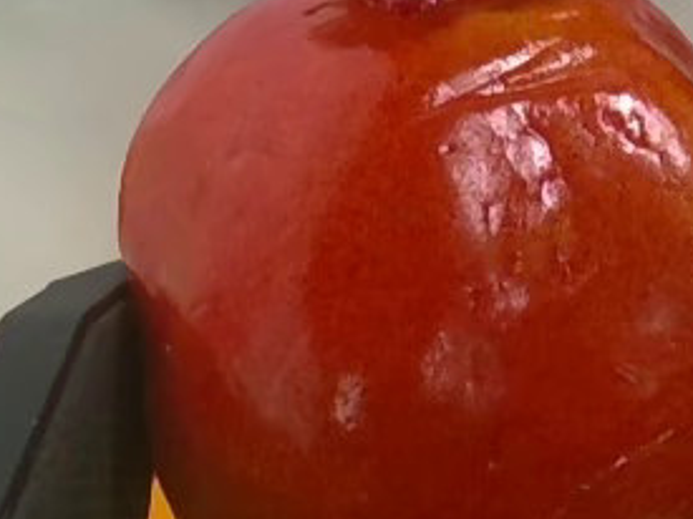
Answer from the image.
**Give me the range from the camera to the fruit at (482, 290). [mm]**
71 millimetres

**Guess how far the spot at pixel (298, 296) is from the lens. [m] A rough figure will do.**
0.07 metres

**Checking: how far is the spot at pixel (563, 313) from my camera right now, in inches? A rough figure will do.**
3 inches

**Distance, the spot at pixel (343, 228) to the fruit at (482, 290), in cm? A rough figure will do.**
1 centimetre

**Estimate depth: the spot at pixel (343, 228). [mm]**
73 millimetres

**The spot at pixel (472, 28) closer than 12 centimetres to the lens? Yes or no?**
yes

